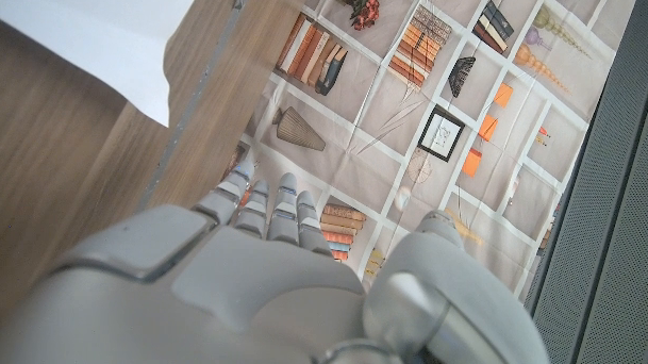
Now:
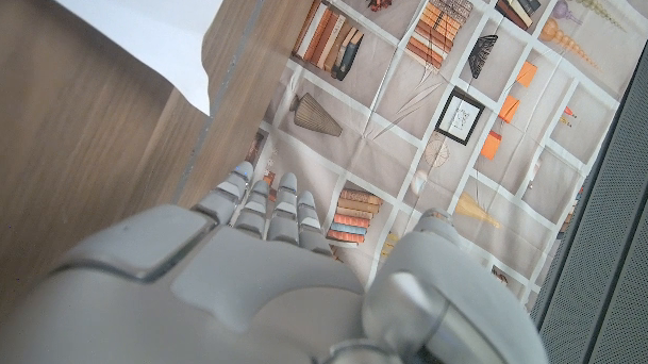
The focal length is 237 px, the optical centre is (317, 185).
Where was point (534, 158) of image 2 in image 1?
[513, 175]
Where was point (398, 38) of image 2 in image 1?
[381, 57]
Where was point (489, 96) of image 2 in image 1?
[469, 114]
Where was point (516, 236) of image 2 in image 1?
[498, 253]
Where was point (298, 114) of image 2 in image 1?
[281, 128]
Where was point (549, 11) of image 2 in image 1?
[522, 37]
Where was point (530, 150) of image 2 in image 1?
[509, 168]
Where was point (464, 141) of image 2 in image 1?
[446, 157]
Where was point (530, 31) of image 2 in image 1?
[505, 55]
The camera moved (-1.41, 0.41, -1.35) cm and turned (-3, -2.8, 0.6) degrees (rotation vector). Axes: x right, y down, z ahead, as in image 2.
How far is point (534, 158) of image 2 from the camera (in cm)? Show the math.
Match in image 1: (513, 175)
Lens distortion: small
Corrected for the turn = (513, 175) rotated by (3, 2.8, -0.6) degrees = (534, 160)
Disparity in y = 160 - 158 = 2 px, too small to triangulate
Estimated depth: about 63.4 cm
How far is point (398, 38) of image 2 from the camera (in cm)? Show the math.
Match in image 1: (381, 57)
Lens distortion: small, but non-square pixels can throw off triangulation
Estimated depth: about 58.1 cm
